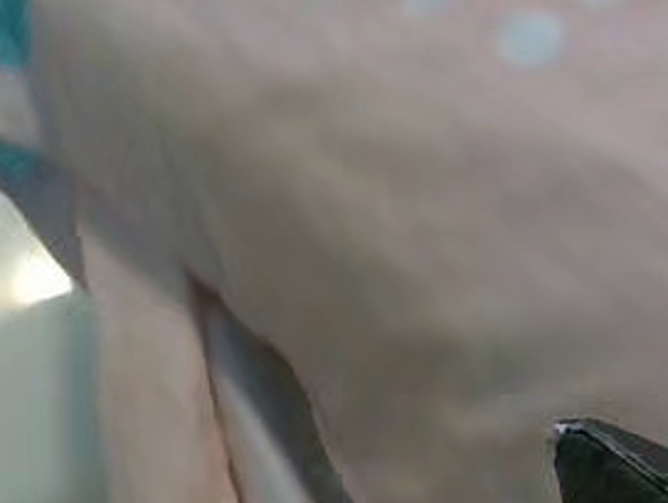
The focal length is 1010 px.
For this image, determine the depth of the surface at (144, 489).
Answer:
303mm or so.
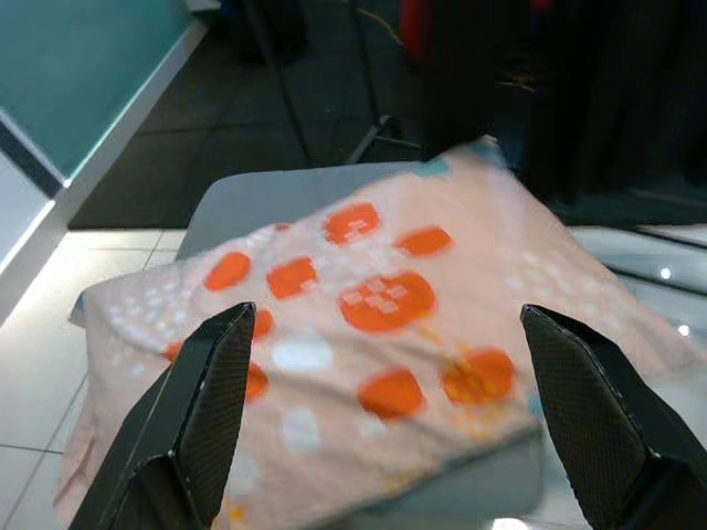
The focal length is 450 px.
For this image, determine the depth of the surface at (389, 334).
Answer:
413mm or so.
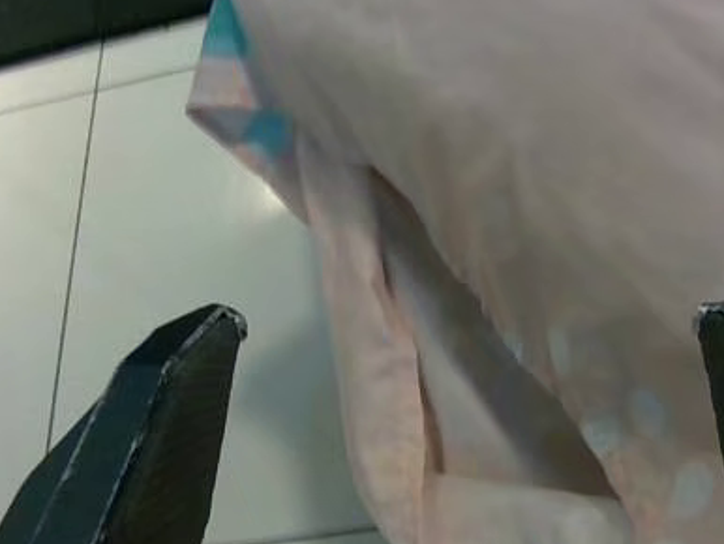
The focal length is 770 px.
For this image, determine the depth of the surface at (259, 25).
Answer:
315mm or so.
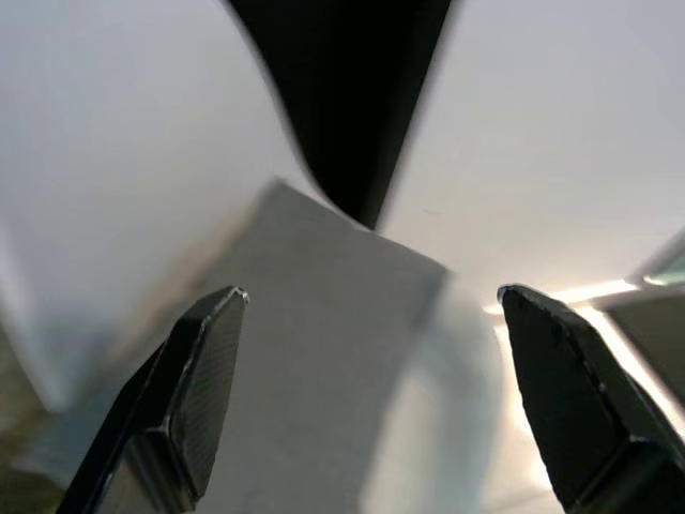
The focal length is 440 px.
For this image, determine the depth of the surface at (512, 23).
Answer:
449mm or so.
